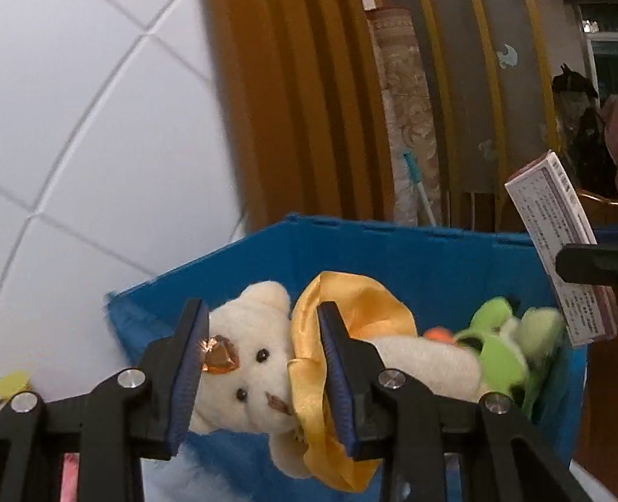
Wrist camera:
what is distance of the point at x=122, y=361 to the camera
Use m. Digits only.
0.647
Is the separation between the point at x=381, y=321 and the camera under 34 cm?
yes
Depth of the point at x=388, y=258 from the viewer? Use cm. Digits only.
60.2
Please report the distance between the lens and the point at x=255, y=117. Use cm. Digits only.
69.1
